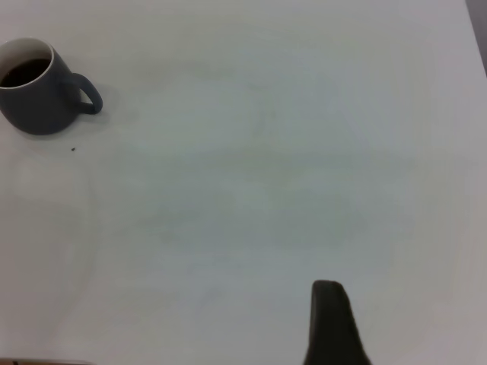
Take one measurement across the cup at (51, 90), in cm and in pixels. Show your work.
Actual size ≈ 10.1 cm
Opposite edges: (51, 46), (51, 133)
Apparent size = 133 − 46 = 87 px
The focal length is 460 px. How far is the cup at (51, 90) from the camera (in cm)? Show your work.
Depth = focal length × actual size / apparent size = 460 × 10.1 / 87 = 53.4 cm
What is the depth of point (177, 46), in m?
0.616
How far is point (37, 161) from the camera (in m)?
0.535
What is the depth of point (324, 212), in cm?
50.5
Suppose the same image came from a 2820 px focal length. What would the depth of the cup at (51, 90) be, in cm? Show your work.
Depth = focal length × actual size / apparent size = 2820 × 10.1 / 87 = 327.4 cm
